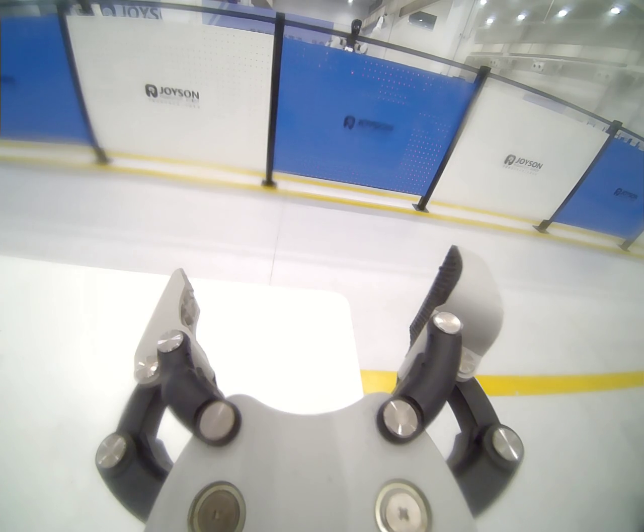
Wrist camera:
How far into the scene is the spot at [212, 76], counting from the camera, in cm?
The depth is 166.7 cm.
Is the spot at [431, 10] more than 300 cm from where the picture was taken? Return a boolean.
false
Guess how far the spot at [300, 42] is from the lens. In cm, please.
155.7 cm from the camera.
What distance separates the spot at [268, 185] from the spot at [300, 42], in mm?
~1019 mm
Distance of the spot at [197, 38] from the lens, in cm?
152.3 cm or so.
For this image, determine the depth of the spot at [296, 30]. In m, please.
Roughly 1.527 m from the viewpoint.
